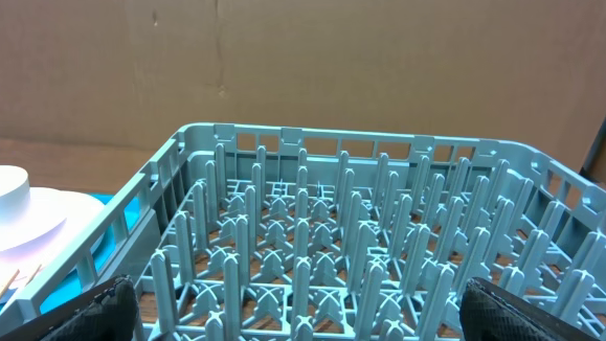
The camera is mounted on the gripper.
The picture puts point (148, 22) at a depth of 527mm.
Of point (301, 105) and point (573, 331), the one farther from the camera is point (301, 105).
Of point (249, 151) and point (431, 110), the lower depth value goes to point (249, 151).
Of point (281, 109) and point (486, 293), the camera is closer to point (486, 293).
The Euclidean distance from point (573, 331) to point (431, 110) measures 546mm.
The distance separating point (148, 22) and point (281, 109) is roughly 249mm.
